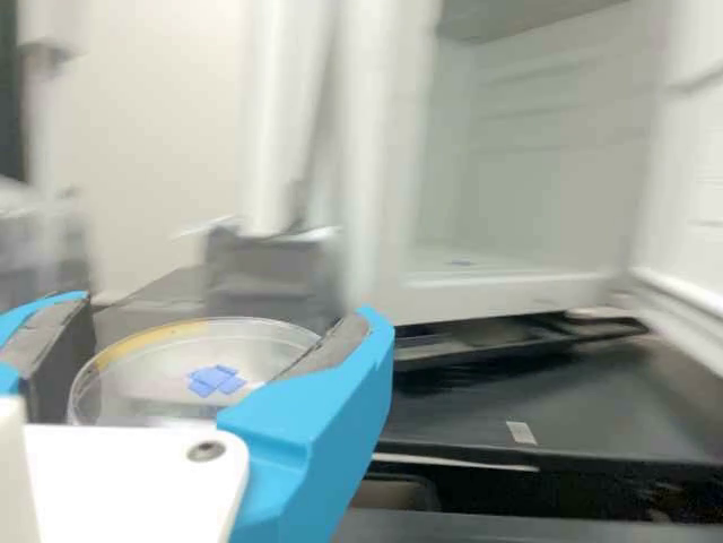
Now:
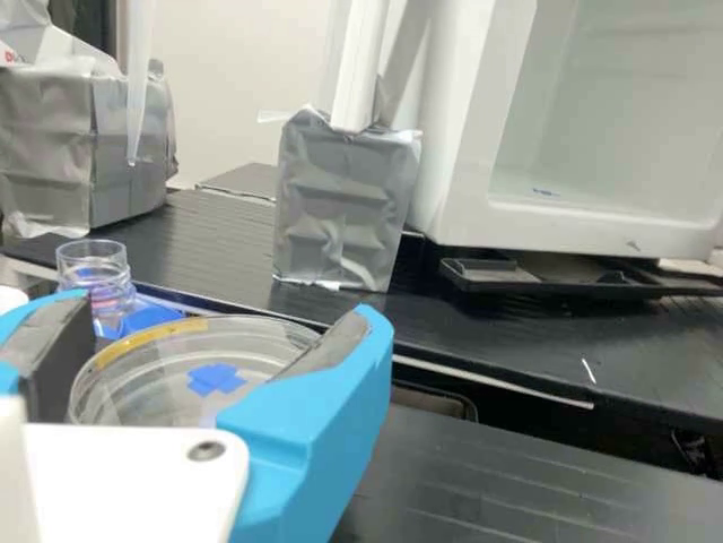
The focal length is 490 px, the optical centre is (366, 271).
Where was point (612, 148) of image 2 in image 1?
[515, 215]
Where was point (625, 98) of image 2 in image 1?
[517, 171]
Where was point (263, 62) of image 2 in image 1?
[185, 170]
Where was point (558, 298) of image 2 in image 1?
[490, 362]
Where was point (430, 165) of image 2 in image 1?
[349, 255]
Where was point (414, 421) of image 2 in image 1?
[357, 522]
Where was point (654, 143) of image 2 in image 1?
[549, 207]
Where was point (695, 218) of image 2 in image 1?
[597, 269]
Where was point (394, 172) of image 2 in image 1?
[312, 268]
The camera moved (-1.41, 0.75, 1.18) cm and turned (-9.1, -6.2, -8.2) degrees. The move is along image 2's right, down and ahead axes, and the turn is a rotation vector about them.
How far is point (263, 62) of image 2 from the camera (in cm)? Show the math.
In image 1: (185, 170)
Lens distortion: small
Without the rotation = (185, 170) rotated by (9.1, 6.2, 8.2) degrees = (258, 68)
Shift in y = 68 − 62 = 6 px, too small to triangulate
Estimated depth ≈ 110.2 cm
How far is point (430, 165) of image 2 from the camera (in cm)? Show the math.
In image 1: (349, 255)
Lens distortion: small
Without the rotation = (349, 255) rotated by (9.1, 6.2, 8.2) degrees = (410, 178)
Shift in x = 410 − 430 = -20 px
Pixels from centre = 410 − 366 = 44 px
Depth = (focal length × move right − pixels from centre × move ahead) ÷ shift = (490 × (-1.41) − 44 × 1.18) ÷ (-20) = (-690.9 − 51.92) ÷ (-20) = -742.82 ÷ (-20) = 37.1 cm
